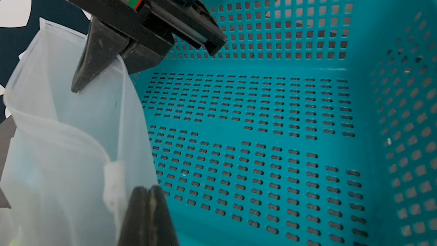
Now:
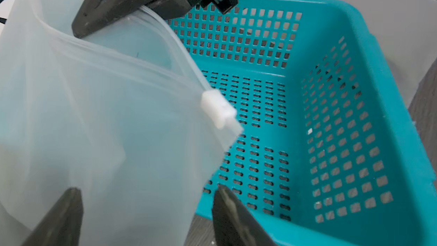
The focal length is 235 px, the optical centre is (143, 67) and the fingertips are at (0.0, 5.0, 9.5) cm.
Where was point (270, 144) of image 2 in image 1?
[334, 161]
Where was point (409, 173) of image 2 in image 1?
out of view
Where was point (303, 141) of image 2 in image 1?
[379, 154]
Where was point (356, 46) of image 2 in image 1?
out of view
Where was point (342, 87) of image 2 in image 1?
[423, 71]
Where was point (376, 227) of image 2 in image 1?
out of view
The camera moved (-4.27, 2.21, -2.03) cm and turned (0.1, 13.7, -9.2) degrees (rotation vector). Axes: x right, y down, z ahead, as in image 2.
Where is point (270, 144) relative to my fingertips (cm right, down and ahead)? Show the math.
In image 1: (334, 161)
Lens distortion: small
Corrected for the turn = (334, 161) rotated by (-0.1, -13.7, 9.2) degrees = (241, 170)
Disparity in x = 241 - 270 = -29 px
Pixels from centre = 241 - 143 = 98 px
Depth = (focal length * move right - pixels from centre * move ahead) / disparity = (235 * (-4.27) - 98 * (-2.03)) / (-29) = (-1003.45 - (-198.94)) / (-29) = -804.51 / (-29) = 27.7 cm
Right of the camera ≈ 15.1 cm
Down from the camera ≈ 8.4 cm
From the fingertips = (right, down, depth) - fingertips = (15.1, 8.4, 27.7) - (0.0, 5.0, 9.5) = (15.1, 3.4, 18.2) cm
Is that point where the fingertips would close? no
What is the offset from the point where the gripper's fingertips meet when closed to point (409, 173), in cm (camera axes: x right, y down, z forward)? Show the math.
In image 1: out of view, so can't triangulate
Estimated depth ≈ 14.9 cm
Right of the camera ≈ 16.9 cm
Down from the camera ≈ 6.3 cm
From the fingertips = (right, down, depth) - fingertips = (16.9, 6.3, 14.9) - (0.0, 5.0, 9.5) = (16.9, 1.3, 5.4) cm
Is that point where the fingertips would close? no
